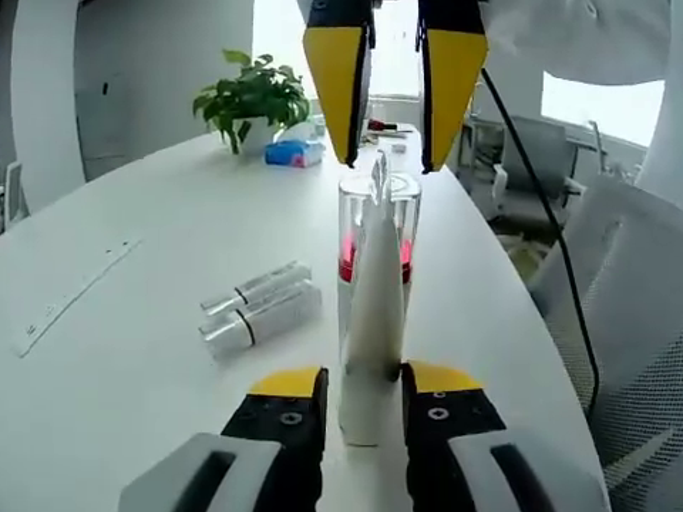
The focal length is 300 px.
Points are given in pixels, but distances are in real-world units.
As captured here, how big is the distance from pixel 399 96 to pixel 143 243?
2257 mm

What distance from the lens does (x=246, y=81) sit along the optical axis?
76.7 centimetres

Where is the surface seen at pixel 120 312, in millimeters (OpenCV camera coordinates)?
(-259, 72, 280)

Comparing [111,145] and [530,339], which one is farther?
[111,145]

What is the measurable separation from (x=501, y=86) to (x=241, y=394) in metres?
2.57

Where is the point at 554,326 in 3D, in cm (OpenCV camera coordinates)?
(23.0, 8.3, 26.4)

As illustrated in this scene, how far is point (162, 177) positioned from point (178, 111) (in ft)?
6.86

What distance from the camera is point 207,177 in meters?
0.72

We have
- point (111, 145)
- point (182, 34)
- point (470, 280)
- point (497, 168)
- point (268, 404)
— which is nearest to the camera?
point (268, 404)

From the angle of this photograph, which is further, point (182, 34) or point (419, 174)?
point (182, 34)

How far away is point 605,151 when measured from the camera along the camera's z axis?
1.80 metres

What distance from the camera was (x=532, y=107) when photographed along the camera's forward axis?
6.240 feet

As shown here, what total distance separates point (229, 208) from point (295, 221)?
0.480ft

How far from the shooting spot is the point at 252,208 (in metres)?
0.54

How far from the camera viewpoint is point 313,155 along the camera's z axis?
80.2 centimetres

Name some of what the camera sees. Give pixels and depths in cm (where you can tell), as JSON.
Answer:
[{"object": "clear pink-filled bottle", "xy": [407, 231]}, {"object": "white tapered tube", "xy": [374, 313], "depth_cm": 9.4}]

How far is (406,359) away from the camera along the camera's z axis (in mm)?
251

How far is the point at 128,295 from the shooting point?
30.8 centimetres
